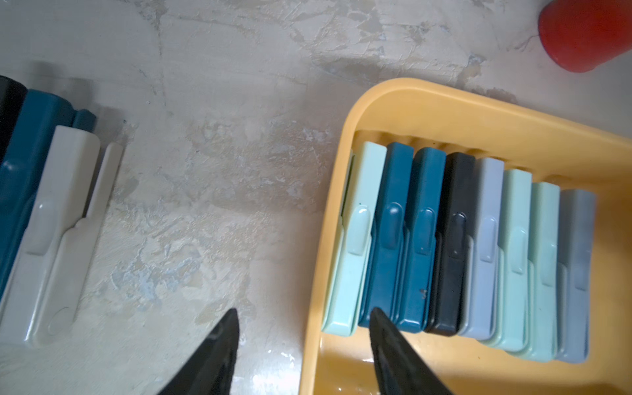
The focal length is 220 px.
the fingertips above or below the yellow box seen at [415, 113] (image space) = below
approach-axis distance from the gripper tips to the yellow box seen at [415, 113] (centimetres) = 10.8
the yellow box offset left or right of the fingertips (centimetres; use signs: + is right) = 7.9
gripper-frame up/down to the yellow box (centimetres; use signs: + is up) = 6.4
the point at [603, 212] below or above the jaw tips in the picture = above
